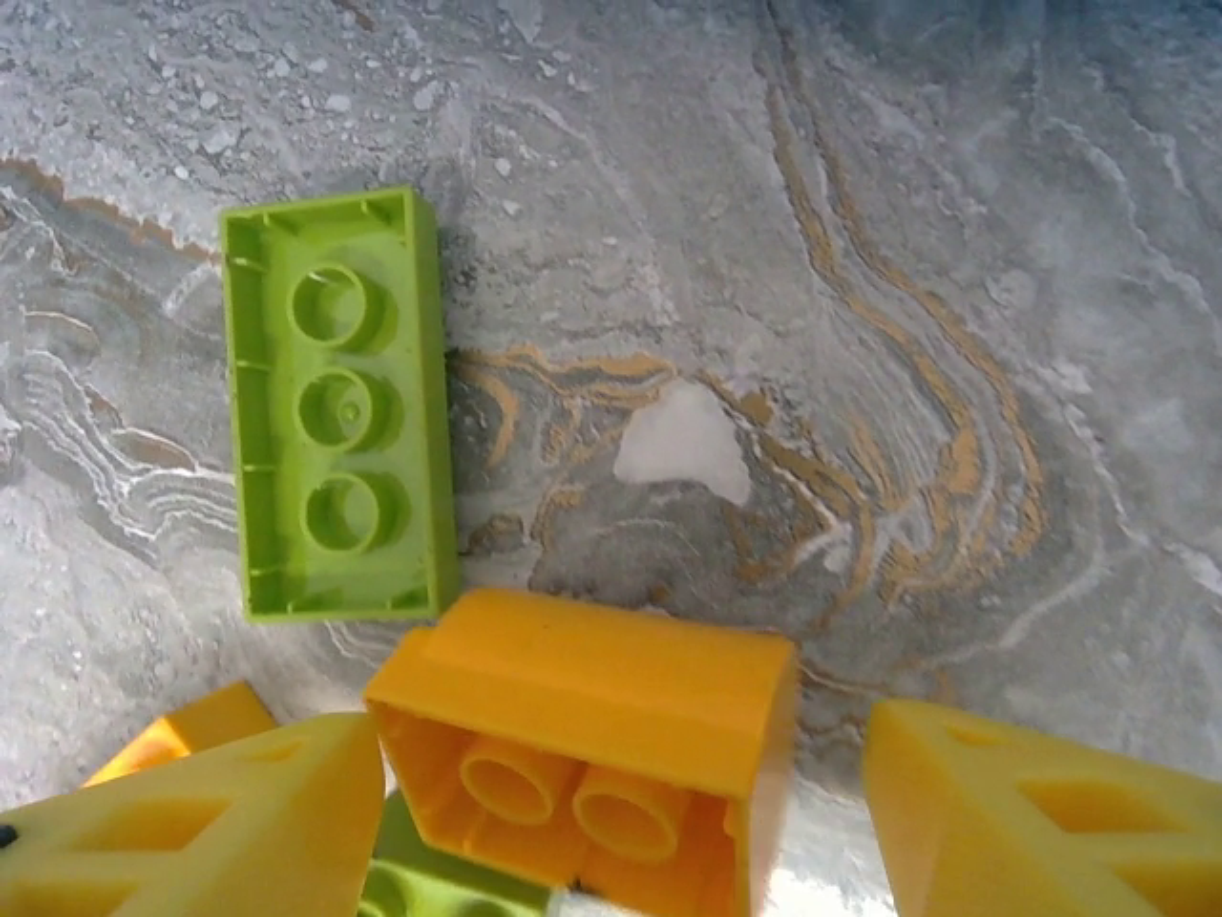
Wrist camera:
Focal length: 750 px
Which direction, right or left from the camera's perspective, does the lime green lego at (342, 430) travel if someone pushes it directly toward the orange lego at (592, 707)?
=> Right
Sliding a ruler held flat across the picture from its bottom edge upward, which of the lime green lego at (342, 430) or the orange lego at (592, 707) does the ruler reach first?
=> The orange lego
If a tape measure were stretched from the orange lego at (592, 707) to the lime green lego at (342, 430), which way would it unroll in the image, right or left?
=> Left
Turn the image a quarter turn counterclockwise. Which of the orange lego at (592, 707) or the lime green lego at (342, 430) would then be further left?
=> The lime green lego
